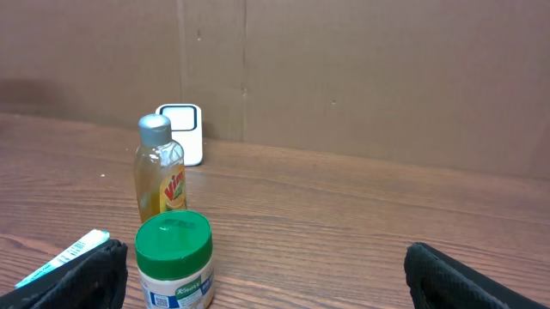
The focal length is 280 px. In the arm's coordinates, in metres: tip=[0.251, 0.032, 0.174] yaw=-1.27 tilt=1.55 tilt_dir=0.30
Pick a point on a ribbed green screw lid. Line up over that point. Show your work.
Ribbed green screw lid: at (174, 234)
Spot straight below the gripper: below the picture
Error right in the picture ≈ -0.081 m
Error up in the picture ≈ 0.119 m
Picture right, in the arm's axes = (cos(yaw), sin(yaw)) = (cos(-1.27), sin(-1.27)) = (0.296, -0.955)
Picture up, in the arm's axes = (-sin(yaw), cos(yaw)) = (0.955, 0.296)
Move = error right × picture right + error up × picture up = -0.081 × (0.296, -0.955) + 0.119 × (0.955, 0.296) = (0.090, 0.113) m
Target = tip + move = (0.251, 0.032) + (0.090, 0.113) = (0.341, 0.145) m
Length of the move = √(0.090² + 0.113²) = 0.144 m
Lined up already (within 0.02 m)? 0.144 ≥ 0.02, so no
